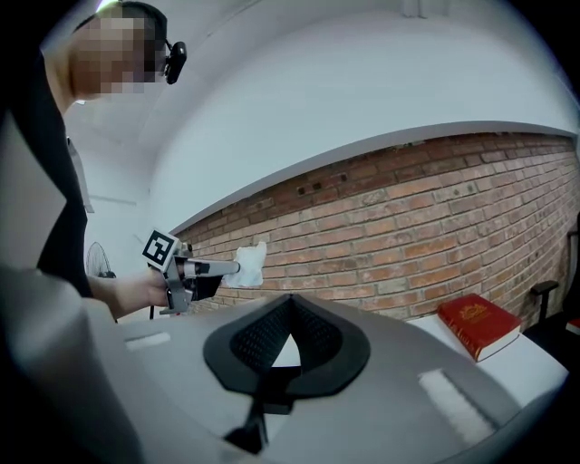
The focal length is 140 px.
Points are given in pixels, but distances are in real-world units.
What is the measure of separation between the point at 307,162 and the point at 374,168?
274mm

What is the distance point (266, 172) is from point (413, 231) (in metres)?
0.610

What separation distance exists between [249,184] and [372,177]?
0.511m

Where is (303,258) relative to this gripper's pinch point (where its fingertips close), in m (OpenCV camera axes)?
(0.054, 0.075, 0.483)

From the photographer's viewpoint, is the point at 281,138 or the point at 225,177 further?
the point at 225,177

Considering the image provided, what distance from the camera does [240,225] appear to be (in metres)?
0.765

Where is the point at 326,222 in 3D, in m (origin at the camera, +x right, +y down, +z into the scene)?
(0.142, -0.029, 0.553)

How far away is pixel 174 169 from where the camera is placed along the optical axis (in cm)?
104.7

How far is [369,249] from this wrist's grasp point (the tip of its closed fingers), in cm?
47.5

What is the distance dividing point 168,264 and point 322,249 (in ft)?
1.646

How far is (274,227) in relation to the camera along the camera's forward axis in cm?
66.3

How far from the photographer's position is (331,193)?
0.551m

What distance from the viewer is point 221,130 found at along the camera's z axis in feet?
2.314

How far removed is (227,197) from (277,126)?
0.407 m

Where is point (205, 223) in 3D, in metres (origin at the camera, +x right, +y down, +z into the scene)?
(-0.662, -0.047, 0.937)

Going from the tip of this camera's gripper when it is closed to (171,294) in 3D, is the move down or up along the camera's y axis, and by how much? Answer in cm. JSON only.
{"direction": "down", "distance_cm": 6.3}

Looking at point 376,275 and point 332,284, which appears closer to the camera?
point 376,275

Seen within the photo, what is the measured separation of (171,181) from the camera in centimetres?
105.0

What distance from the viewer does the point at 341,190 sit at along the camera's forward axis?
1.749ft

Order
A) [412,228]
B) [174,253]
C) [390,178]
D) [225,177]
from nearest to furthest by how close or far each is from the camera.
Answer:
[174,253]
[412,228]
[390,178]
[225,177]

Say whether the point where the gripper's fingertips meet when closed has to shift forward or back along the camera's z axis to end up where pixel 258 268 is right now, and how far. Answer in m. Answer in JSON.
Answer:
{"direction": "forward", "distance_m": 0.169}

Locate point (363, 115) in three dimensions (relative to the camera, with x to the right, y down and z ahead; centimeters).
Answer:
(25.3, -40.4, 36.7)

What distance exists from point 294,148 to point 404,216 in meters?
0.486

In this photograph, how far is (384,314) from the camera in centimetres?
42.4

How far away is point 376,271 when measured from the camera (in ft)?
1.499

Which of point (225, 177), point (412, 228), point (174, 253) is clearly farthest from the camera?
point (225, 177)

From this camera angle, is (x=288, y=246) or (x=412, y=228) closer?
(x=412, y=228)
